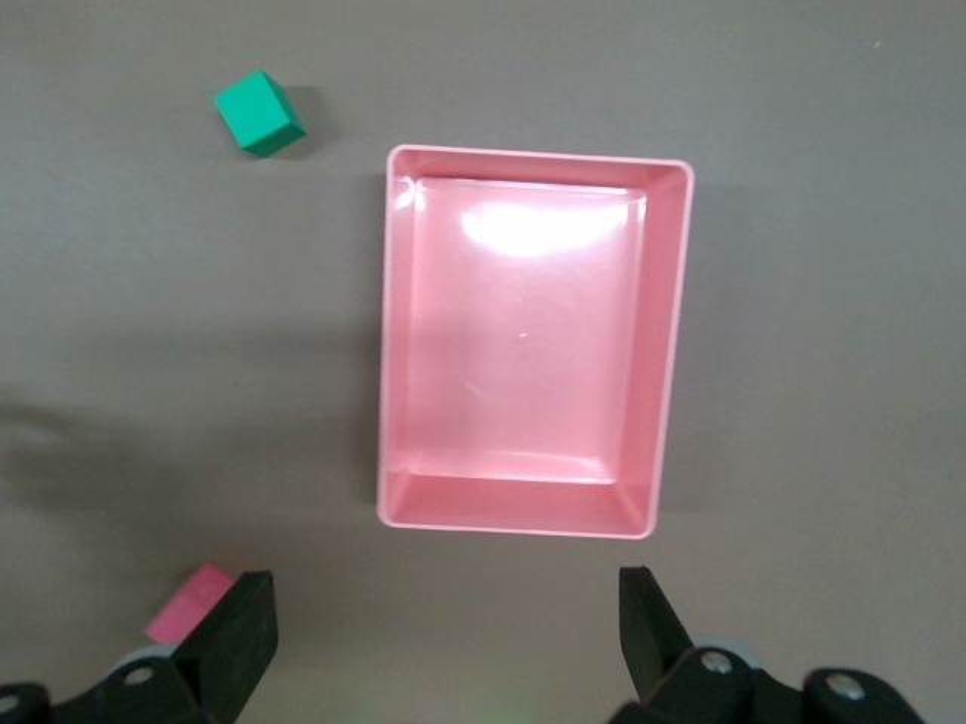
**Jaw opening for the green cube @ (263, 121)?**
The green cube @ (263, 121) has a width of 5.6 cm.

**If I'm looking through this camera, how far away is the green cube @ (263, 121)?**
Seen from the camera, the green cube @ (263, 121) lies at a depth of 49.7 cm.

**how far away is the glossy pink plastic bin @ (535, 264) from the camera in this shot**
The range from the camera to the glossy pink plastic bin @ (535, 264) is 56.6 cm.

